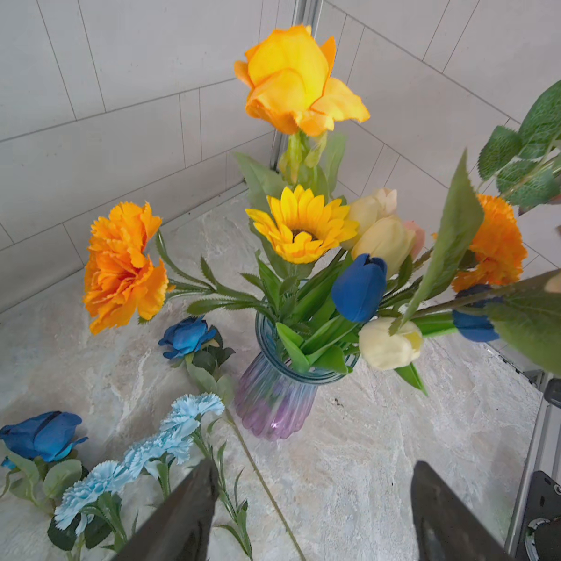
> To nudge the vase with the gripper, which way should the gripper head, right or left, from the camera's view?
left
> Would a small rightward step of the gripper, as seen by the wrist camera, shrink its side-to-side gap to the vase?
no
